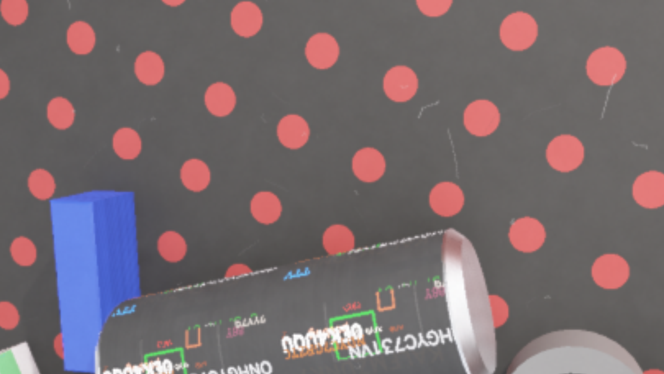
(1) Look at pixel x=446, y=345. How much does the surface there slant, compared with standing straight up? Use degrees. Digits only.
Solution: 81
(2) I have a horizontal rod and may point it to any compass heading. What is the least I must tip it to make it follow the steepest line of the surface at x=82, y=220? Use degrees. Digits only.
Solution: 2
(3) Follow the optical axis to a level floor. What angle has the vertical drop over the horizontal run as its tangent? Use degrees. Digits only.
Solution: 72
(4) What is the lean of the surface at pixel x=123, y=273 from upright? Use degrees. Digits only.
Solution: 0
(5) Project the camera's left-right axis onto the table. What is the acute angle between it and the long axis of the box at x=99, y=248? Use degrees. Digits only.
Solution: 89
